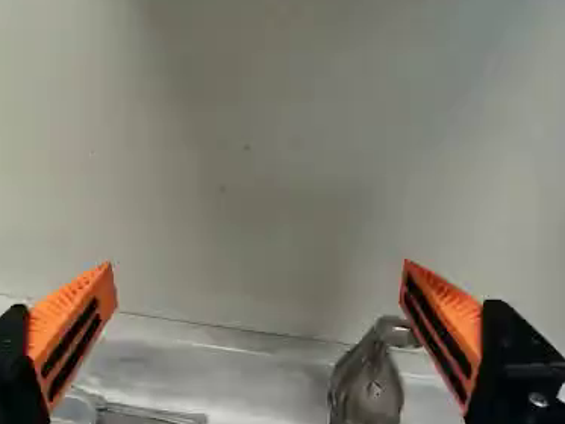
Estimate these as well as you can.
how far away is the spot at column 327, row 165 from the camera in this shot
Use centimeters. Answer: 28.8 centimeters
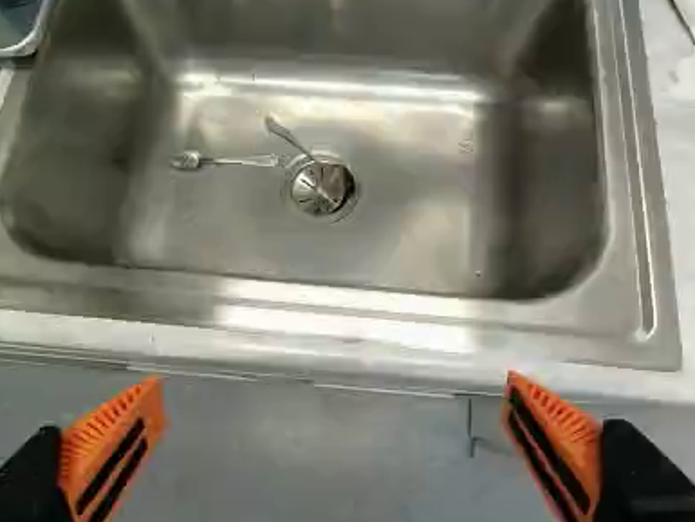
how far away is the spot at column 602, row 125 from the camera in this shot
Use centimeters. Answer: 40.2 centimeters
